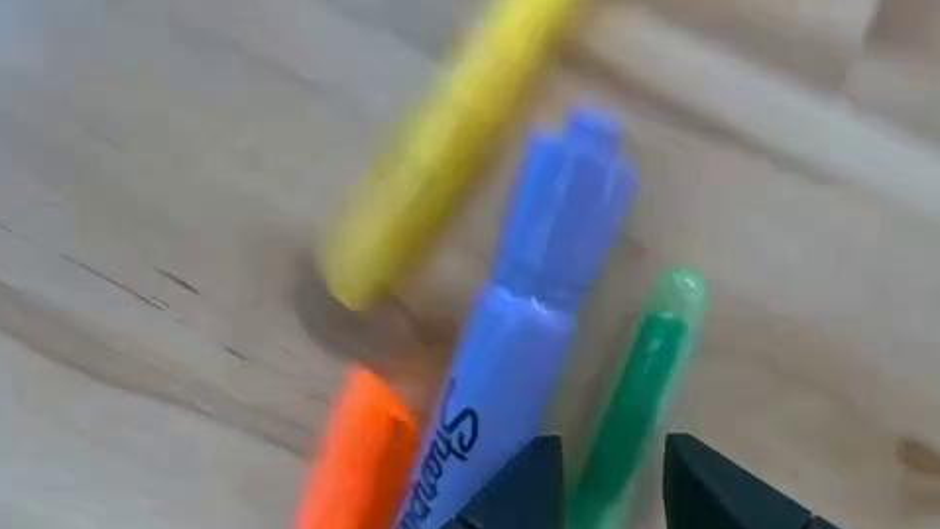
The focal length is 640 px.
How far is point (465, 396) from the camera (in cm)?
10.2
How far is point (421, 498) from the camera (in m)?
0.107
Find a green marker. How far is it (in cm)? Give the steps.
Pixel: (600, 496)
Edge pixels: (580, 473), (634, 491)
Span in the image = sqrt((634 - 580)**2 + (491 - 473)**2) = 57 px
Real span ~ 1.0 cm
Depth = focal length * real span / span in the image = 640 * 1.0 / 57 = 11.2 cm
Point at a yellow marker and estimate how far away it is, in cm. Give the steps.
Pixel: (378, 238)
Edge pixels: (415, 117), (480, 164)
Span in the image = sqrt((480 - 415)**2 + (164 - 117)**2) = 80 px
Real span ~ 1.3 cm
Depth = focal length * real span / span in the image = 640 * 1.3 / 80 = 10.4 cm
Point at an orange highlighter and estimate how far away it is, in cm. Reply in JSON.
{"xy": [360, 470], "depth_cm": 11.3}
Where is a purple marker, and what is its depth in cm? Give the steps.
Pixel: (575, 189)
Edge pixels: (465, 336), (562, 370)
Span in the image = sqrt((562 - 465)**2 + (370 - 336)**2) = 103 px
Real span ~ 1.6 cm
Depth = focal length * real span / span in the image = 640 * 1.6 / 103 = 9.9 cm
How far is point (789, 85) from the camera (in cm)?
10.2
